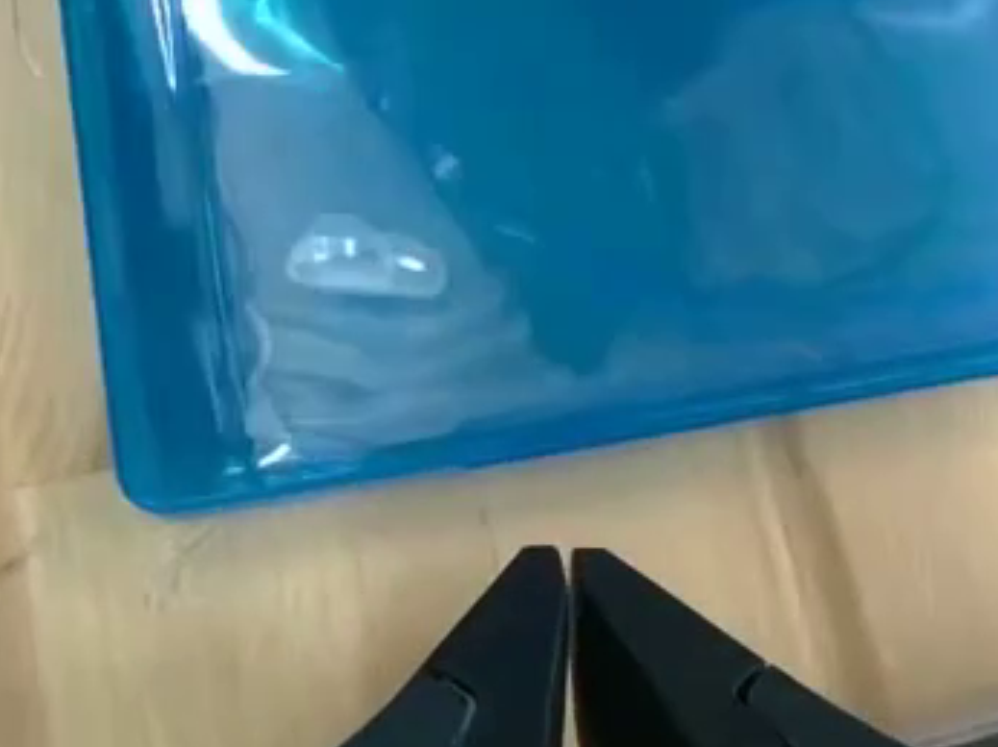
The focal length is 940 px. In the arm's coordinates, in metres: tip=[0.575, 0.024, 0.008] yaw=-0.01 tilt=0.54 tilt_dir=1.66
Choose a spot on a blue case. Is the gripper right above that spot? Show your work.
Blue case: at (552, 186)
Where the gripper would land: (582, 594)
Error right in the image ≈ -0.004 m
Error up in the image ≈ 0.052 m
Image right, in the arm's axes = (cos(yaw), sin(yaw)) = (cos(-0.01), sin(-0.01)) = (1.000, -0.010)
Image up, in the arm's axes = (-sin(yaw), cos(yaw)) = (0.010, 1.000)
Move = error right * image right + error up * image up = -0.004 * (1.000, -0.010) + 0.052 * (0.010, 1.000) = (-0.003, 0.052) m
New position = tip + move = (0.575, 0.024) + (-0.003, 0.052) = (0.572, 0.076) m
Distance to move = sqrt((-0.003)^2 + 0.052^2) = 0.052 m
Lined up (within 0.02 m)? 0.052 >= 0.02, so no
